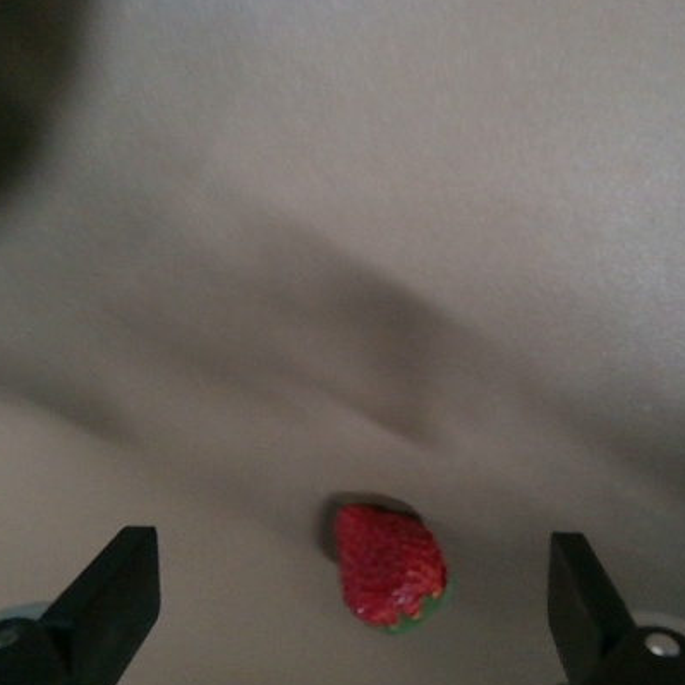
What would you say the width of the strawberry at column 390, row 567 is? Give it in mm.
32 millimetres
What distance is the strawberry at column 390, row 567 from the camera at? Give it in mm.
195 millimetres
